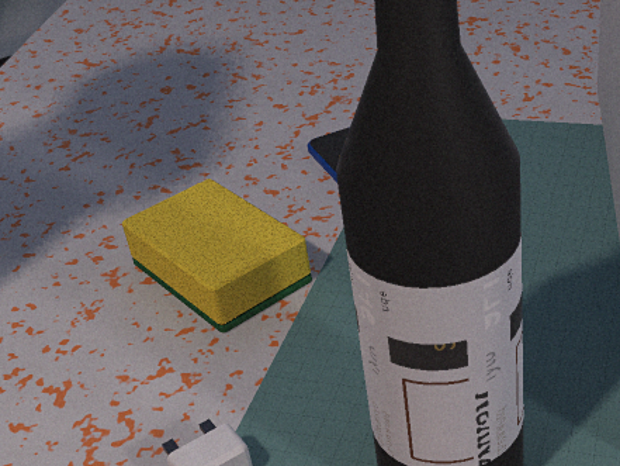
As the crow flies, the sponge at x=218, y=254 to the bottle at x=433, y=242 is 27.4 cm.
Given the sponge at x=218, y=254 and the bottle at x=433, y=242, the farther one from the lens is the sponge.
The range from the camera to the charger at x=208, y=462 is 50.2 cm.
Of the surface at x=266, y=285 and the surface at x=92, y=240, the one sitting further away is the surface at x=92, y=240.
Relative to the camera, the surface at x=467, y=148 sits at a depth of 36.7 cm.
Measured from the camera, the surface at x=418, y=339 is 40.8 cm away.
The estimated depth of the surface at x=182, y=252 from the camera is 63.7 cm.
